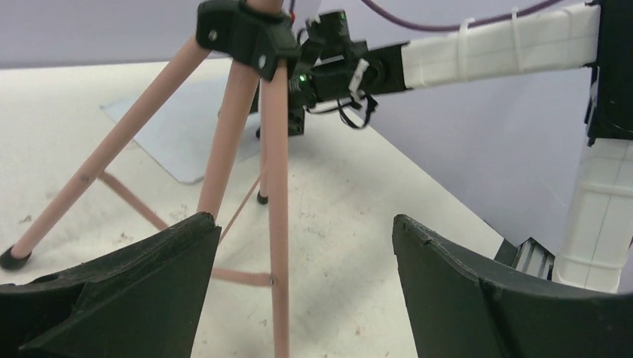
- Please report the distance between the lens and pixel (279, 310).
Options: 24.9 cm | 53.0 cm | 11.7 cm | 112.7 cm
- 24.9 cm
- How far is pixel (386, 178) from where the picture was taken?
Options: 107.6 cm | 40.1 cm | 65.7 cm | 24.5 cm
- 65.7 cm
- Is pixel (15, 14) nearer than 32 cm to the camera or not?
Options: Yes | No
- No
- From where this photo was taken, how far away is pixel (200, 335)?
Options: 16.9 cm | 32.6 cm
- 32.6 cm
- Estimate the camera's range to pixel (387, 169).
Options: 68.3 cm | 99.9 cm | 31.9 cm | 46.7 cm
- 68.3 cm
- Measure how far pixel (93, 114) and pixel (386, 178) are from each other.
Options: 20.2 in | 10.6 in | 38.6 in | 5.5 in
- 20.2 in
